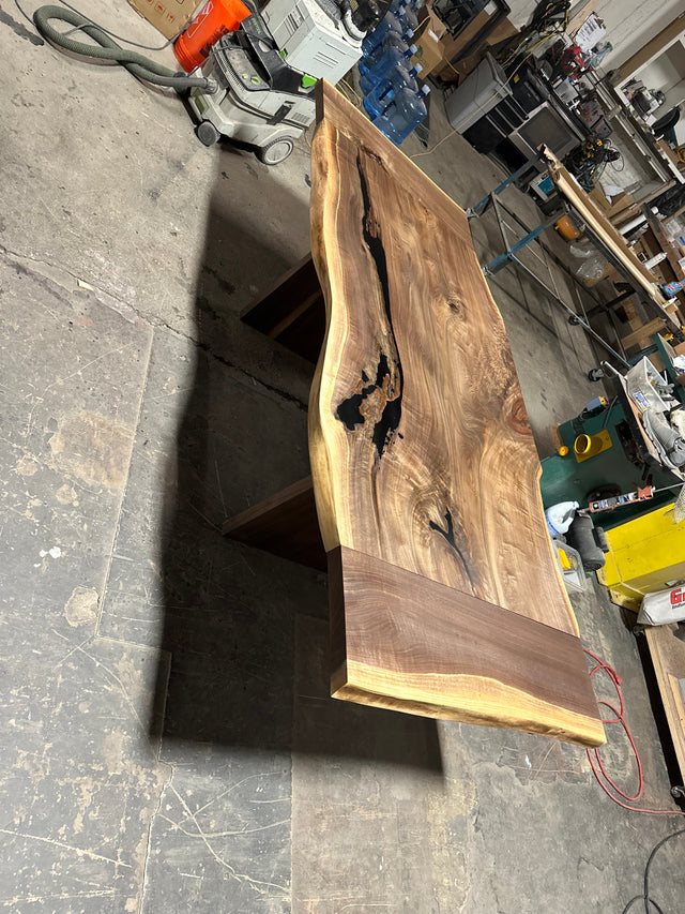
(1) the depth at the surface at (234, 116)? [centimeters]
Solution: 262.1 centimeters.
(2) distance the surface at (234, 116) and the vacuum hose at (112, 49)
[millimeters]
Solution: Estimated: 492 millimeters.
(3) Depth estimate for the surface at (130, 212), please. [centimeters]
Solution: It's 225.7 centimeters away.
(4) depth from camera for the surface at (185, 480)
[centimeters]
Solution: I'd say 199.2 centimeters.
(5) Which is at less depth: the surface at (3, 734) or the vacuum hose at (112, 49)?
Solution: The surface at (3, 734), I think.
